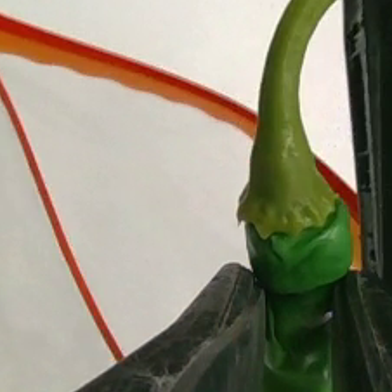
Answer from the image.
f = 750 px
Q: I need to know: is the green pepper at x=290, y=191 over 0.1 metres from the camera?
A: Yes
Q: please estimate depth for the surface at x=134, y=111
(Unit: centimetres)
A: Around 47.5 centimetres
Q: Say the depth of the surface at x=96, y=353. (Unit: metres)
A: Around 0.427 metres
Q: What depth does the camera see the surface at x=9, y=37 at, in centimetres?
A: Around 43.8 centimetres
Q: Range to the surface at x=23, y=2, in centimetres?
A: Around 44.6 centimetres
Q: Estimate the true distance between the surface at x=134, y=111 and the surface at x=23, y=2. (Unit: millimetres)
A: Around 89 millimetres
